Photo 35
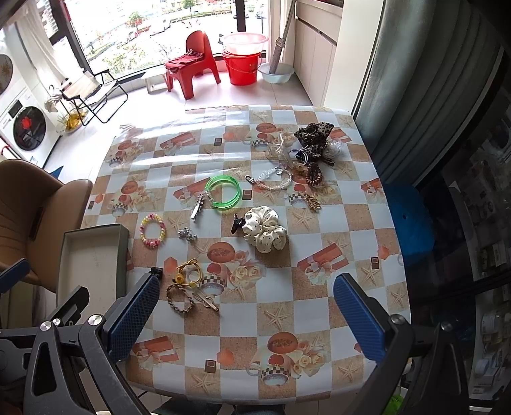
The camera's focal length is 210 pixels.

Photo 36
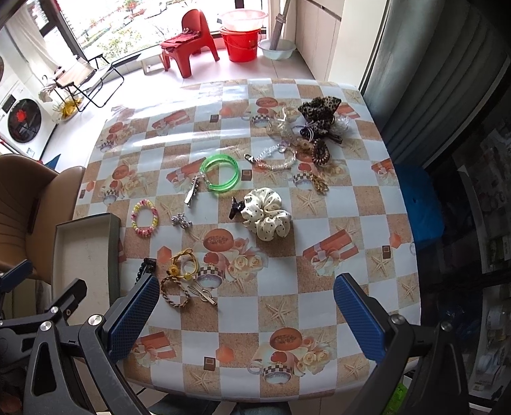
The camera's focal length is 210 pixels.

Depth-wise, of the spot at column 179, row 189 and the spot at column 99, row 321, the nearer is the spot at column 99, row 321.
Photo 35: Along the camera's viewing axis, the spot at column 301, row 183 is 45.5 centimeters out.
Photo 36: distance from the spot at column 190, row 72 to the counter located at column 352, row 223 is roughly 173.1 centimeters
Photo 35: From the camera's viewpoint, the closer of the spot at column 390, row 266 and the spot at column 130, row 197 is the spot at column 390, row 266.
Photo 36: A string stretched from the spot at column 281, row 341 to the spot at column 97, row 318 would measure 29.8 centimeters.
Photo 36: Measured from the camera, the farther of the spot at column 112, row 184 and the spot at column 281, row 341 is the spot at column 112, row 184.
